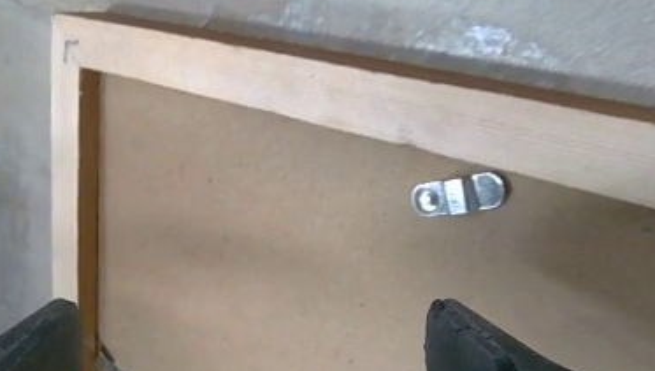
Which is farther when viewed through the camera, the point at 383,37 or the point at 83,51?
the point at 83,51

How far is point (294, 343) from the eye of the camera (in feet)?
0.694

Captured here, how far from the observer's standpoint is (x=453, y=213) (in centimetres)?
17.1

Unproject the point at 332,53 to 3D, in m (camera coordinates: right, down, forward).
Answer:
(0.001, -0.032, 0.192)

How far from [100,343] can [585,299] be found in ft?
0.559

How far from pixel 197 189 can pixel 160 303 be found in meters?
0.044

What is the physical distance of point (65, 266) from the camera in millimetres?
252

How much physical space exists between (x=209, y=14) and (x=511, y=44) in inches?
3.57

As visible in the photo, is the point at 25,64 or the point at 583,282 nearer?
the point at 583,282

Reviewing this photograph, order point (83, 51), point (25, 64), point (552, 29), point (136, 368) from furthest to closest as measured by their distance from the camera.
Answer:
1. point (25, 64)
2. point (136, 368)
3. point (83, 51)
4. point (552, 29)

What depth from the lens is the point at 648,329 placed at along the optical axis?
0.153 m

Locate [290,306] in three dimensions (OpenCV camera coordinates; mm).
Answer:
(-11, 34, 209)

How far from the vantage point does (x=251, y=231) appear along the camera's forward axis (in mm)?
210

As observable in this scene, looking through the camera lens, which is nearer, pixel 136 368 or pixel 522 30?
pixel 522 30

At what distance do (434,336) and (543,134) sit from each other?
1.70 inches

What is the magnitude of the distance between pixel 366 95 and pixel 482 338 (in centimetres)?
6.9

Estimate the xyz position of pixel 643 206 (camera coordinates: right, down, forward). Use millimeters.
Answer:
(59, 4, 149)

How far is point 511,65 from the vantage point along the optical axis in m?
0.170

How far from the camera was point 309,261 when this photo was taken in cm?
20.1

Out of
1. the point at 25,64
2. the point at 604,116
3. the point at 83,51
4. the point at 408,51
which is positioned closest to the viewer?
the point at 604,116

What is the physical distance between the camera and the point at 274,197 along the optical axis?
20.3 cm

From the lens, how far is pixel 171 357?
242 millimetres

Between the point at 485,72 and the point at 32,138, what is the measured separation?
0.183 metres
